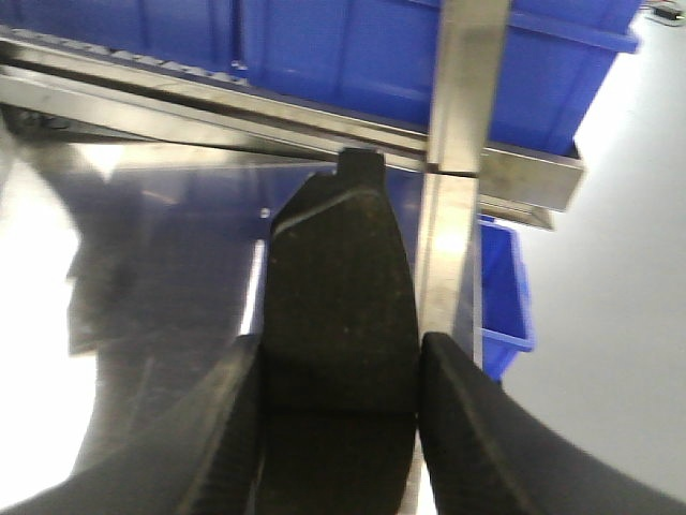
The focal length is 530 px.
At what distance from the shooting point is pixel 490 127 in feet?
2.254

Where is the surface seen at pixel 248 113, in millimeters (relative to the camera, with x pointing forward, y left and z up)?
(689, 123, 166)

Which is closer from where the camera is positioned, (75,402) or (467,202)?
(75,402)

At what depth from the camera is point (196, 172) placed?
0.624 meters

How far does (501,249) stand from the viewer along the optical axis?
1.118m

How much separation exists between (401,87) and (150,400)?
477 mm

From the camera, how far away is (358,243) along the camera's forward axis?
0.107 metres

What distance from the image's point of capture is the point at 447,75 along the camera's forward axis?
566mm

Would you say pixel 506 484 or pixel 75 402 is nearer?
pixel 506 484

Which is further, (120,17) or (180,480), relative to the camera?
(120,17)

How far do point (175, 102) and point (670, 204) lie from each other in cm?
208.6

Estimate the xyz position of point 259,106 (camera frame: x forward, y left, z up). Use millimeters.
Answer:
(679, 106, 172)

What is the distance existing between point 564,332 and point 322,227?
164.6 centimetres

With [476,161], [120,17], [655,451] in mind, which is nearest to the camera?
[476,161]

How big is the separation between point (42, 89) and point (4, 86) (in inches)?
2.12

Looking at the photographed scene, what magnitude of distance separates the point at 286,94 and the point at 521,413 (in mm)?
673

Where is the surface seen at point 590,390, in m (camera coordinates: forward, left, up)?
(1.424, -0.659, -0.399)

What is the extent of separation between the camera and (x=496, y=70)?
1.807 ft

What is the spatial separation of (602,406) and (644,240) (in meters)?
0.815

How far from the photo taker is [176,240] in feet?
1.722

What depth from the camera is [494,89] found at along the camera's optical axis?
56.4cm

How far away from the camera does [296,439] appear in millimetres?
115

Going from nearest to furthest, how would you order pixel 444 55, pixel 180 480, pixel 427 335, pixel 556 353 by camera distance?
1. pixel 180 480
2. pixel 427 335
3. pixel 444 55
4. pixel 556 353
